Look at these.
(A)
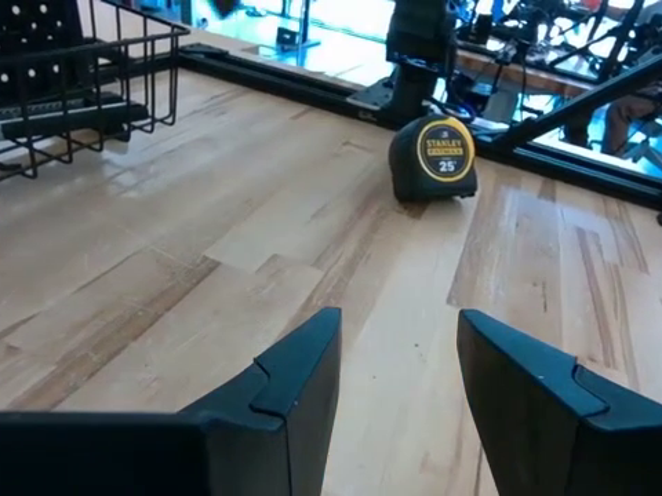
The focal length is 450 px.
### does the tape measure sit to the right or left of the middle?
right

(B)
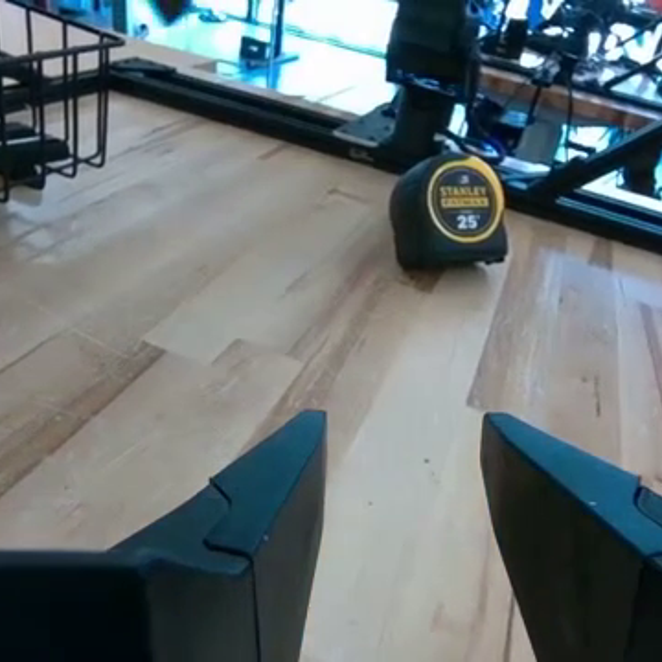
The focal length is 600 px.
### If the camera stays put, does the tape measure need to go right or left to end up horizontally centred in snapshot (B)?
left

